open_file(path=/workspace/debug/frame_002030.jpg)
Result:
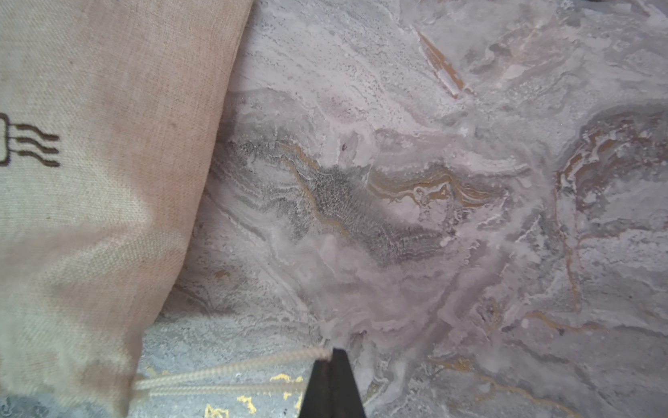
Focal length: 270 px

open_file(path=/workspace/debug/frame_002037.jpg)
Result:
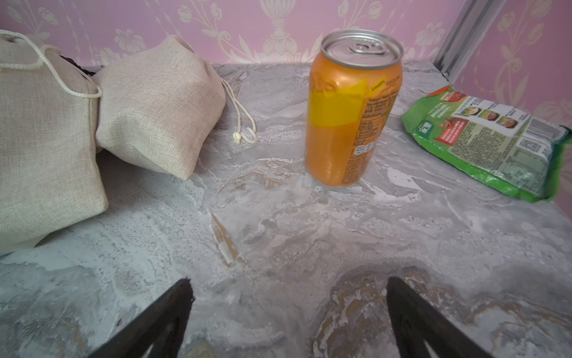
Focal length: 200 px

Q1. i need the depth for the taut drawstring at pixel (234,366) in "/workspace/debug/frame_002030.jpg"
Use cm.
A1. 15 cm

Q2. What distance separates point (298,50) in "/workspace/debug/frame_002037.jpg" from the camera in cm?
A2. 39 cm

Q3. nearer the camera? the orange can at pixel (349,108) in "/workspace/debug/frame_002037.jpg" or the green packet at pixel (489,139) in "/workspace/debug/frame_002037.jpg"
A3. the orange can

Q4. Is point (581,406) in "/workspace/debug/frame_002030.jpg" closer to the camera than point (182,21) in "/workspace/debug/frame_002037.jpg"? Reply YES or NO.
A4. YES

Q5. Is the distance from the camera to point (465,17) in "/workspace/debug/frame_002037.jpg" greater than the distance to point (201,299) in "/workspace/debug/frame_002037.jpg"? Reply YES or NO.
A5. YES

